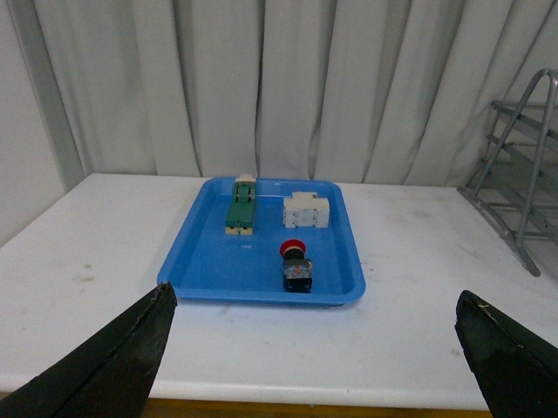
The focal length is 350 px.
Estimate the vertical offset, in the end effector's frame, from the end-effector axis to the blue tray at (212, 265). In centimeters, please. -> 25.0 cm down
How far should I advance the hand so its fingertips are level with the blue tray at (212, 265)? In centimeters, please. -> 32.6 cm
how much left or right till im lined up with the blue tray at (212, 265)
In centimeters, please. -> 10.5 cm to the left
